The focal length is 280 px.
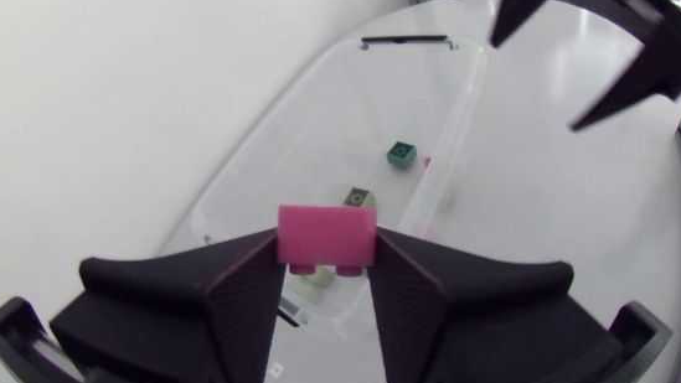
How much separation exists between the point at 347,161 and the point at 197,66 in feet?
1.243

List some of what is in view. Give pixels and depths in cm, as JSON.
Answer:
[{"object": "container", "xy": [313, 92], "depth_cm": 30.7}]

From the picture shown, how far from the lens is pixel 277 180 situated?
11.62 inches

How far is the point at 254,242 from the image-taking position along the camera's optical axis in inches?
3.14

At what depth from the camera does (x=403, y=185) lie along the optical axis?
1.254 ft

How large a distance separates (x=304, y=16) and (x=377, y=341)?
766 millimetres

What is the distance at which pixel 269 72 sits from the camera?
24.91 inches

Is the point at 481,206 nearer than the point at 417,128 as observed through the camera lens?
Yes

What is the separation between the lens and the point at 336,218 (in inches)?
3.69

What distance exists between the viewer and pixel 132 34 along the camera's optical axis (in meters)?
0.342

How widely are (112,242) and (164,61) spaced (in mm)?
371

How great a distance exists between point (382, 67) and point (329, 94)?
7.4 cm

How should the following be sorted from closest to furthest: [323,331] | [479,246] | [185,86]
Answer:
[323,331] → [479,246] → [185,86]

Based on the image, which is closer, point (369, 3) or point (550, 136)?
point (550, 136)

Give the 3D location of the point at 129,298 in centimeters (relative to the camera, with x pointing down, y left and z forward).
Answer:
(2.0, 3.7, 3.7)

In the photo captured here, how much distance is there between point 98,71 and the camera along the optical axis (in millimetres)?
316

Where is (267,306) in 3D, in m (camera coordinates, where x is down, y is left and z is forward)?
(0.036, 0.022, 0.079)

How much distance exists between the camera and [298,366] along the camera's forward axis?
0.949 feet
